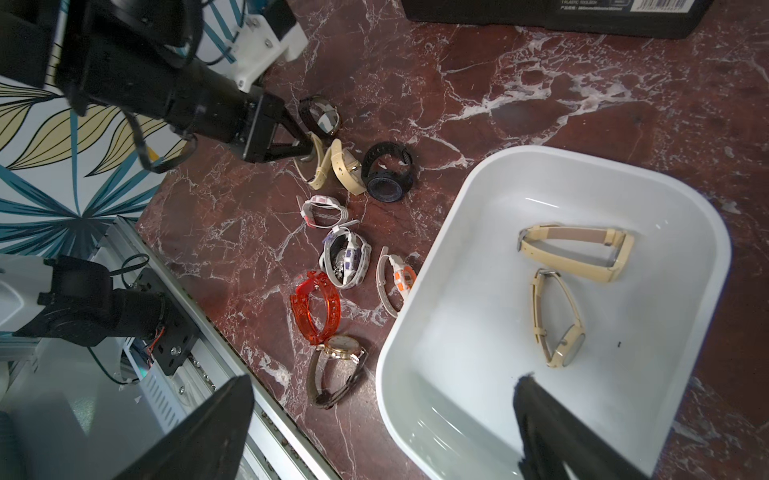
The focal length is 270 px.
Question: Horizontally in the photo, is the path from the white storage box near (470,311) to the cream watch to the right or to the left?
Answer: left

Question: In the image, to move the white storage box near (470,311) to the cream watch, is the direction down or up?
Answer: up

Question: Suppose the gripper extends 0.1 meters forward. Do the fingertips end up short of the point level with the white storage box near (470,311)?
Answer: Yes

